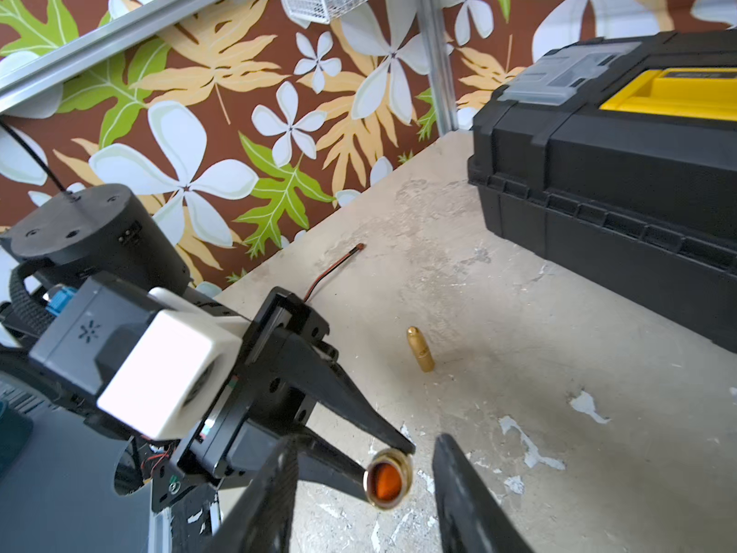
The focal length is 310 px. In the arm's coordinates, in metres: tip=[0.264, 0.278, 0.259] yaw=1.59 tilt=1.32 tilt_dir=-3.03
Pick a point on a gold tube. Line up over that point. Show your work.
Gold tube: at (415, 337)
Going straight down, the gripper lands at: (395, 489)
Offset right in the image ≈ -0.006 m, ignoring height (the point only appears right of the landing spot because of the viewpoint)
Offset up in the image ≈ 0.174 m
Image right, in the arm's axes = (cos(yaw), sin(yaw)) = (cos(1.59), sin(1.59)) = (-0.019, 1.000)
Image up, in the arm's axes = (-sin(yaw), cos(yaw)) = (-1.000, -0.019)
Move = offset right × image right + offset up × image up = -0.006 × (-0.019, 1.000) + 0.174 × (-1.000, -0.019) = (-0.174, -0.009) m
Target = tip + move = (0.264, 0.278) + (-0.174, -0.009) = (0.090, 0.269) m
Distance to move = √((-0.174)² + (-0.009)²) = 0.174 m
Lined up to begin with (within 0.02 m)? 0.174 ≥ 0.02, so no
